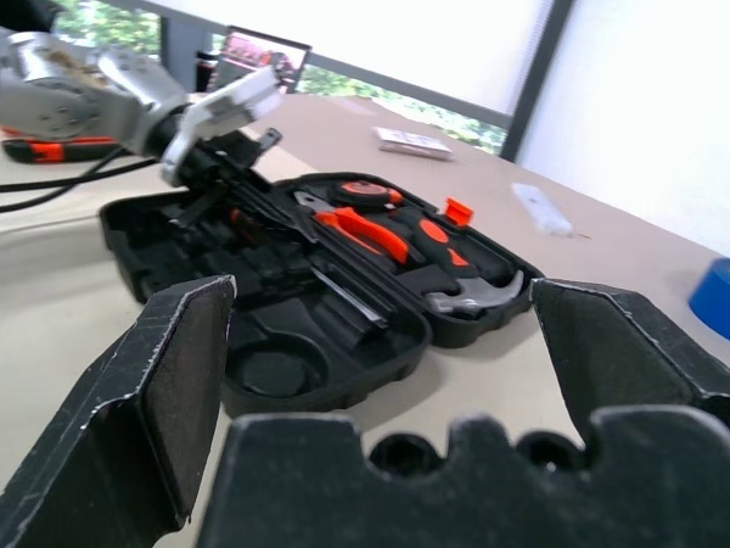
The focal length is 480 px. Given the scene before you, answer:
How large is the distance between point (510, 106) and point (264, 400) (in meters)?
0.821

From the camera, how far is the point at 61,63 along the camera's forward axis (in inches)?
11.67

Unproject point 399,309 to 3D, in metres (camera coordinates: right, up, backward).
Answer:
(0.023, -0.024, -0.320)

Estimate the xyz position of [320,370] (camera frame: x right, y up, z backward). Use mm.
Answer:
(-25, -54, -267)

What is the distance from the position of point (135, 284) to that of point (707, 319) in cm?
47.9

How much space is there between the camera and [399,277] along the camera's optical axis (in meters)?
0.356

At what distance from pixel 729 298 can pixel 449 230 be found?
0.248 metres

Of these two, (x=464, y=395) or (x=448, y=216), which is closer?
(x=464, y=395)

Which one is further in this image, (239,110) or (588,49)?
(588,49)

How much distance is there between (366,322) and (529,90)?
73.3 centimetres

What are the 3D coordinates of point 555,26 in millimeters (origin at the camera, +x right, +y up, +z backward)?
(328, 426, -828)

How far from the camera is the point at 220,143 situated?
33.8 cm

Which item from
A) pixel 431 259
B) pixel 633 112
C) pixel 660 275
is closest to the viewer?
pixel 431 259

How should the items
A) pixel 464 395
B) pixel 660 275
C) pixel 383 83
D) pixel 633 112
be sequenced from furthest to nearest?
pixel 383 83
pixel 633 112
pixel 660 275
pixel 464 395

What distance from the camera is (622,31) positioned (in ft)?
2.528

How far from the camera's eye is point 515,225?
574 millimetres

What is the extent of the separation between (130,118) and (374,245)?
0.201 meters

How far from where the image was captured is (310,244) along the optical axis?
35.0 cm

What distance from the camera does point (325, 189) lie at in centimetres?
47.3

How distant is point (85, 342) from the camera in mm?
272

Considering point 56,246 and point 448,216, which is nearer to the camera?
point 56,246

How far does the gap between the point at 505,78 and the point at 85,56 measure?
2.480 ft

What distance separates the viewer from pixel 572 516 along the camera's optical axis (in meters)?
0.040
